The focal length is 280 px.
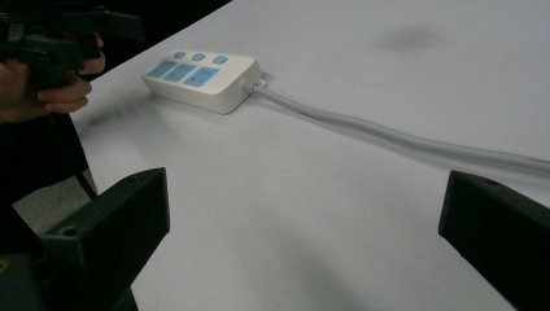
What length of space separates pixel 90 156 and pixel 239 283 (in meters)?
0.260

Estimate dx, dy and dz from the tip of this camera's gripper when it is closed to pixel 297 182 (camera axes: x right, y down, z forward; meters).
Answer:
(0.009, 0.014, 0.103)

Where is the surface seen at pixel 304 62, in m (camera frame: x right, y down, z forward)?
(0.034, -0.106, 0.322)

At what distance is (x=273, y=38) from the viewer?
1.270ft

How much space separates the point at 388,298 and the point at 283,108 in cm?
18.8

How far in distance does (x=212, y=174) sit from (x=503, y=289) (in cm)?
21.5

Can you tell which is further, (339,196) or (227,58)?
(227,58)

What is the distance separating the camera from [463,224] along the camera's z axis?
7.5 centimetres

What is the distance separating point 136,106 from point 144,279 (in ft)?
0.829

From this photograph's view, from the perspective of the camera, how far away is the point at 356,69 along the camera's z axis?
0.935 feet

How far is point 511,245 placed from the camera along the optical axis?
6.2 centimetres

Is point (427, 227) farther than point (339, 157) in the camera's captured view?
No

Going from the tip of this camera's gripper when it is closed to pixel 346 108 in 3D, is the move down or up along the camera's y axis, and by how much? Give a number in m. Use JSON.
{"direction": "up", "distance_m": 0.049}

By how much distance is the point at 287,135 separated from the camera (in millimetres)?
253

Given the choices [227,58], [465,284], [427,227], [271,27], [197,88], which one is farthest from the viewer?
[271,27]

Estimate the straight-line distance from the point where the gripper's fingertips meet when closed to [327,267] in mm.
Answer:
85

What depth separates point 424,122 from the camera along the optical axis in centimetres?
21.5

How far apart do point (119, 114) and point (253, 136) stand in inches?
8.76

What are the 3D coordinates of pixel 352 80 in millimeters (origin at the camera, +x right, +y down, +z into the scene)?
(76, -72, 275)

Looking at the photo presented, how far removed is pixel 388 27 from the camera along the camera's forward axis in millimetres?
315

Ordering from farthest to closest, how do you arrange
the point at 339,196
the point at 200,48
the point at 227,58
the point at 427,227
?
the point at 200,48 > the point at 227,58 > the point at 339,196 > the point at 427,227

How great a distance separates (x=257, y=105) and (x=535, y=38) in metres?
0.248

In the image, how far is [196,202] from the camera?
0.233 m

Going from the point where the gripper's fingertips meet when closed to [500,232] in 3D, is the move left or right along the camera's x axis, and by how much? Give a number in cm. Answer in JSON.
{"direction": "right", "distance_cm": 4.3}

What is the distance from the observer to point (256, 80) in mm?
311

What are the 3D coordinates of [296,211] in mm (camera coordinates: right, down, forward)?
(15, 40, 199)

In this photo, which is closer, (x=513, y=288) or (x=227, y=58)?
(x=513, y=288)
